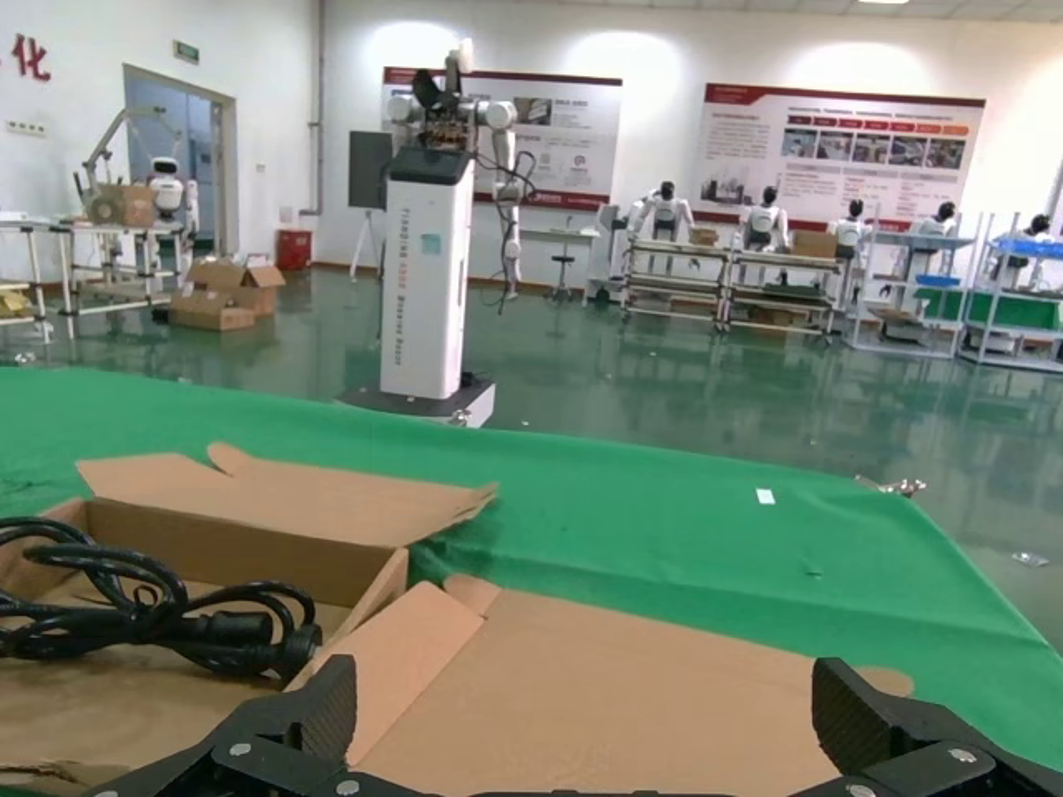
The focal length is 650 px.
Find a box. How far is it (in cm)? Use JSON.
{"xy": [809, 244], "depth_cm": 577.6}
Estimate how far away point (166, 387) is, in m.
0.887
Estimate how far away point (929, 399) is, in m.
4.307
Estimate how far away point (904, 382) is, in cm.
468.8
